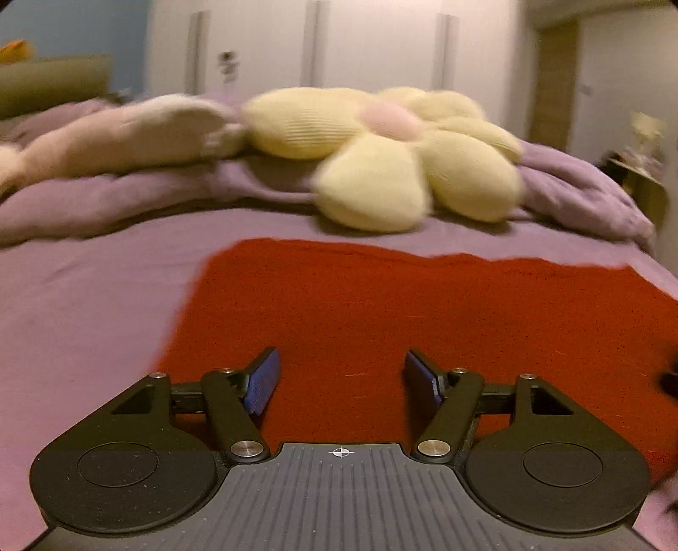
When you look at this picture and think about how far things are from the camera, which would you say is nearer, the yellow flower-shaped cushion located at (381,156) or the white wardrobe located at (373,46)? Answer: The yellow flower-shaped cushion is closest.
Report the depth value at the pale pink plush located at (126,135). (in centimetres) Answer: 38.1 cm from the camera.
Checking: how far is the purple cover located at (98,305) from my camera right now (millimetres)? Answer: About 241 mm from the camera.
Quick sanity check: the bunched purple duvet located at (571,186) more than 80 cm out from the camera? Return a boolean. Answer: false
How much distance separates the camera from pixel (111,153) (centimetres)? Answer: Looks like 39.2 cm.
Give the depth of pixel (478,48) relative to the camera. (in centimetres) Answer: Maybe 146.0 cm.
